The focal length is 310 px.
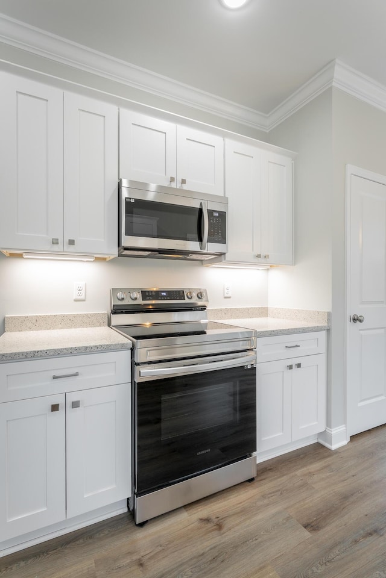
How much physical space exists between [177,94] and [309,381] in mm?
2472

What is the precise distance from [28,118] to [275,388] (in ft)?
7.26

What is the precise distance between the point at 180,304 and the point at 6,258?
1.19m

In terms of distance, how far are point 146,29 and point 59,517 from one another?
2780 millimetres

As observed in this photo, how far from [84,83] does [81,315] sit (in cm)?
163

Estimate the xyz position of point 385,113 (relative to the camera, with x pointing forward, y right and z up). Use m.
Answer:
(2.65, 1.66, 1.52)

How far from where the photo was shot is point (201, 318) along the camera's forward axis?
2406 mm

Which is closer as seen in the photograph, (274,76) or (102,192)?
(102,192)

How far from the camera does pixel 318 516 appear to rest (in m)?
1.64

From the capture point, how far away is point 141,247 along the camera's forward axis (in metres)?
1.93

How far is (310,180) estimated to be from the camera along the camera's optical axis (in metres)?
2.52

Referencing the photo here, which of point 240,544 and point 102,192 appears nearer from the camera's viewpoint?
point 240,544

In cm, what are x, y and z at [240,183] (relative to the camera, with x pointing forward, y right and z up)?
(237, 37, 82)

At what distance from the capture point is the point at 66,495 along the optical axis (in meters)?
1.46

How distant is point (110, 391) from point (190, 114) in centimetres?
227

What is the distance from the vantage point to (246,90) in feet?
8.35

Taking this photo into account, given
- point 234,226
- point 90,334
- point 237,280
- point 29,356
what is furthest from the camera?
point 237,280

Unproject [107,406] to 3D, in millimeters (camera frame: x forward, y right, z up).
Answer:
(1549, -430, -591)

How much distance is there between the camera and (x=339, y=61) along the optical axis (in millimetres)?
2238

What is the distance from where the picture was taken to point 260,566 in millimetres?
1336

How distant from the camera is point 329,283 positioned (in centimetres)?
233

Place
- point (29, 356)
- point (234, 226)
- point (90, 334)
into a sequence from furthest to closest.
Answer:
point (234, 226) > point (90, 334) > point (29, 356)

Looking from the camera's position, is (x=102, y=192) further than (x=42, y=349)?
Yes
